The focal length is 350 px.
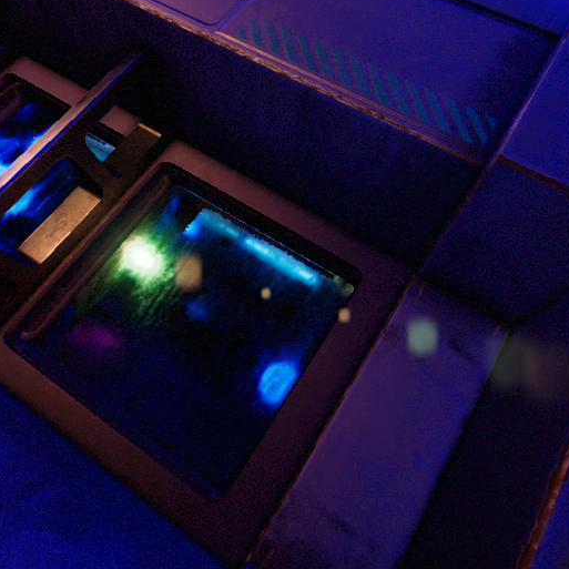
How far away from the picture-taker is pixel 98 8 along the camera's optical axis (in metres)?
1.64

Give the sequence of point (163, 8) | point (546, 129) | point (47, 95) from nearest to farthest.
point (546, 129) < point (163, 8) < point (47, 95)

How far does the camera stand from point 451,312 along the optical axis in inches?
54.6

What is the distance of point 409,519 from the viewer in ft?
3.72

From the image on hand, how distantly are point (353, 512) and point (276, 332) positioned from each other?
0.82m

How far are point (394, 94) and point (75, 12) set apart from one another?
1.53 meters

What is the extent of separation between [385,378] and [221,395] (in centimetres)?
75

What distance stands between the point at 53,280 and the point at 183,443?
958 mm

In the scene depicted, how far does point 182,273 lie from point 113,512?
1060 mm

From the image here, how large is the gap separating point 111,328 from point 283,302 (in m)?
0.85

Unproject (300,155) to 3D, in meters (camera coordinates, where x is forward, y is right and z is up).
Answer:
(1.54, 0.07, 0.54)

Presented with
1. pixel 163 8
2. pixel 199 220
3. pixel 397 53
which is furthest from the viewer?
pixel 199 220

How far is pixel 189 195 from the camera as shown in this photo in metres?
2.02

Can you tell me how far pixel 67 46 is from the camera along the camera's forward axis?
1.94m

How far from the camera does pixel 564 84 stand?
1062 mm

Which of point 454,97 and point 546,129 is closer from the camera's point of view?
point 546,129

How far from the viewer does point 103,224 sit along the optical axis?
5.84 ft

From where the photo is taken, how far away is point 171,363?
1.68 m

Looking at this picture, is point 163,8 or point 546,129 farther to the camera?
point 163,8

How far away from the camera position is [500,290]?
1.26 metres

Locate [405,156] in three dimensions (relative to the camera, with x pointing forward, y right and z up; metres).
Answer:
(1.27, 0.43, 0.45)

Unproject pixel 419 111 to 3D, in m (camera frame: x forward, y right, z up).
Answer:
(1.23, 0.47, 0.59)

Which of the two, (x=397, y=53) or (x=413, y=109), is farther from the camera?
(x=397, y=53)
